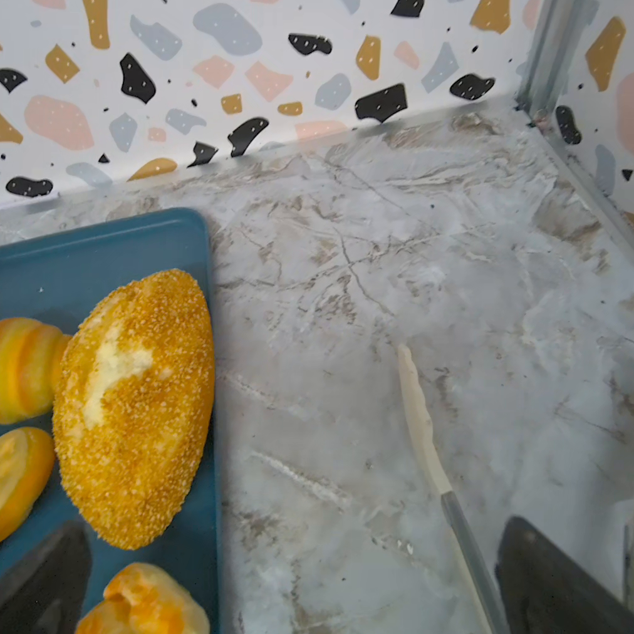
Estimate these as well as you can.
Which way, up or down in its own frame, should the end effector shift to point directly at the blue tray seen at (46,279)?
Down
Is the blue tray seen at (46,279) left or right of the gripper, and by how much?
Left 22 centimetres
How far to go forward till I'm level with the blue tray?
29 centimetres
